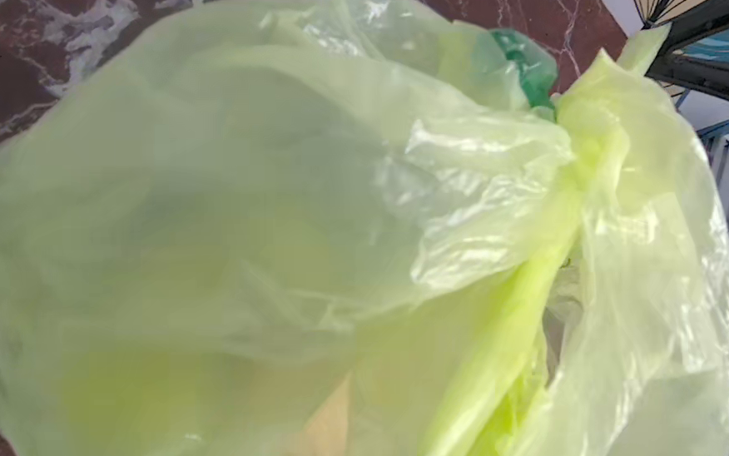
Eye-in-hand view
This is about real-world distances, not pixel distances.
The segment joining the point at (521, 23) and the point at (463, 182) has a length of 47.2cm.
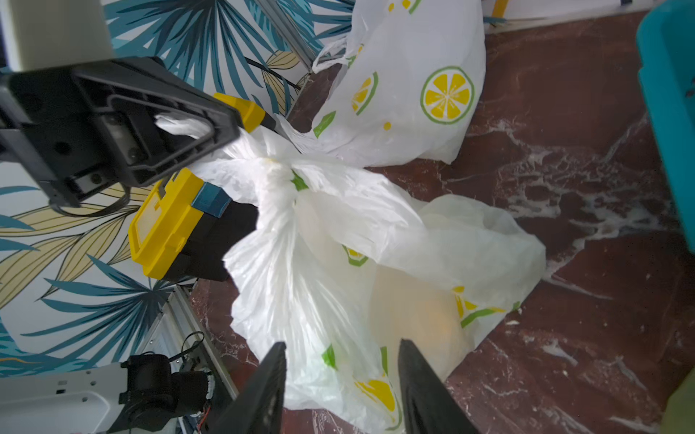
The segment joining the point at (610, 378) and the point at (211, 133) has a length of 36.3cm.
